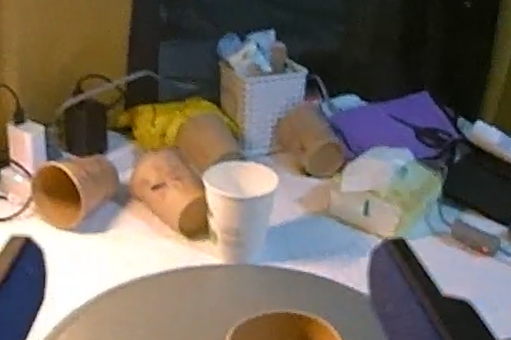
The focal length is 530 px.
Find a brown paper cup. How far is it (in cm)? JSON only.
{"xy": [73, 185], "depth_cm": 57.7}
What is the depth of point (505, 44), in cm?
109.5
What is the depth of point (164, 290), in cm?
45.3
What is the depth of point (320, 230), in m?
0.56
